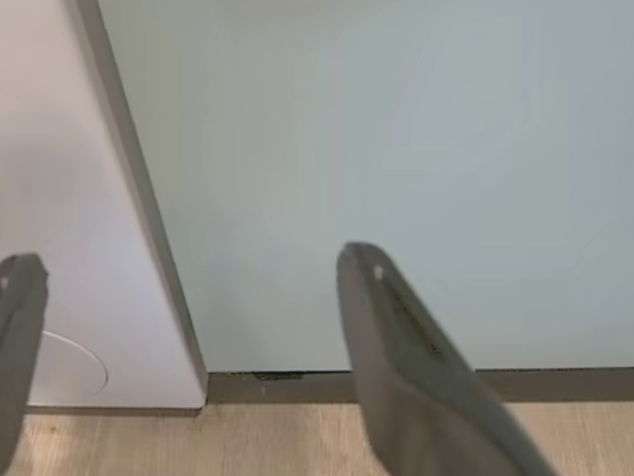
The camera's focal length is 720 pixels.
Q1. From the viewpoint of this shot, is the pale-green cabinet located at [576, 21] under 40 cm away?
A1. yes

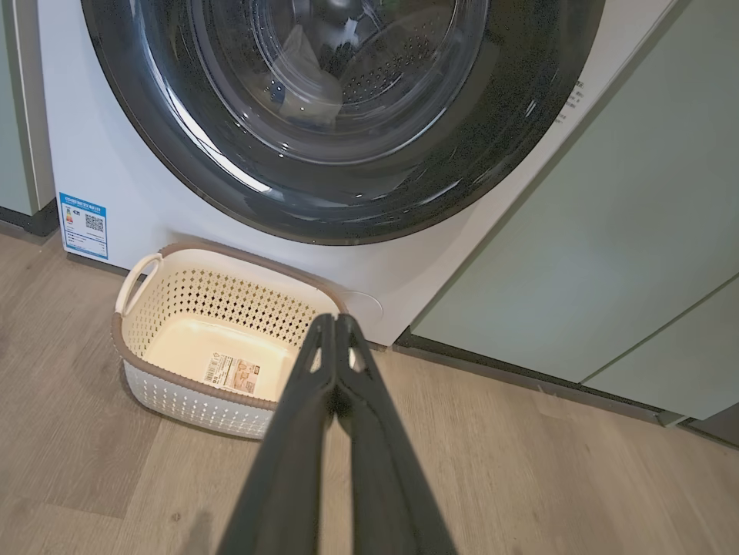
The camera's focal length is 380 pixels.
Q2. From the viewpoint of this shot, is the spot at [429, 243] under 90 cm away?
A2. yes

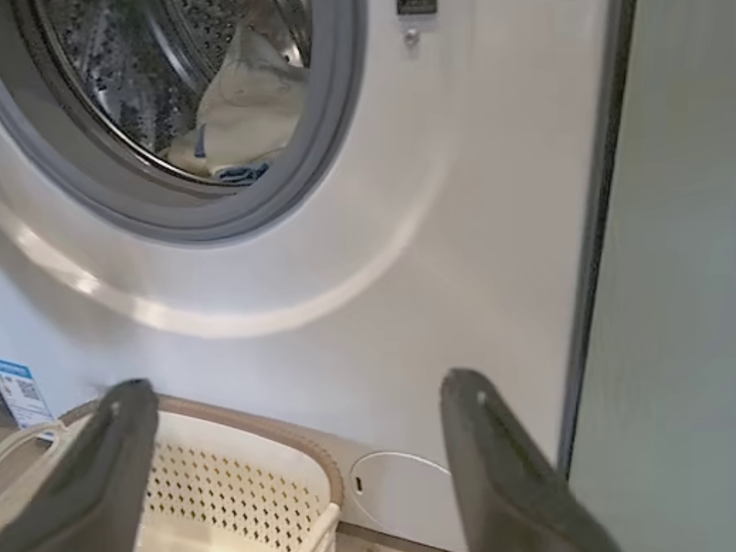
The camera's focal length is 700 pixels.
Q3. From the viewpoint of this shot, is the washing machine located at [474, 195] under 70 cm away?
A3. yes

